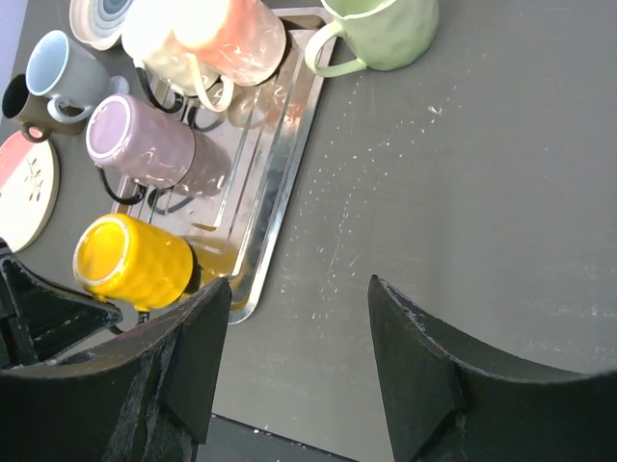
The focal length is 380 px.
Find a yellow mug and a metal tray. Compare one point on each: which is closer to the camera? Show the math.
Yellow mug: pixel (127, 260), depth ~ 34.7 cm
Metal tray: pixel (232, 226), depth ~ 41.4 cm
Comparison: 34.7 < 41.4
Closer to the camera: yellow mug
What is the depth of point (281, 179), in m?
0.395
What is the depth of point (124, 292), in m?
0.359
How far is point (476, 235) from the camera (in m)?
0.305
